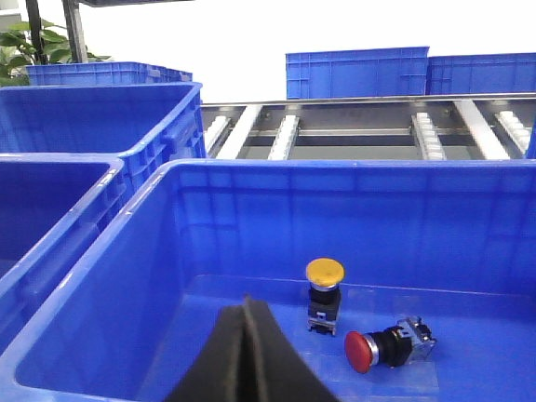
<question>I'd like to know the width of the yellow button at (326,272). [mm] Tell me briefly.</question>
<answer>It measures about 38 mm.</answer>
<question>How far does the blue box at (390,72) lie from the point of view of this shot? [mm] Tell me briefly.</question>
<answer>It's roughly 1423 mm from the lens.</answer>
<question>how far away is the yellow button at (326,272) from the blue box at (390,72)
[mm] Tell me briefly.</question>
<answer>Looks like 1149 mm.</answer>
<question>What distance is the yellow button at (326,272) from the camera at? [mm] Tell me briefly.</question>
<answer>460 mm or so.</answer>
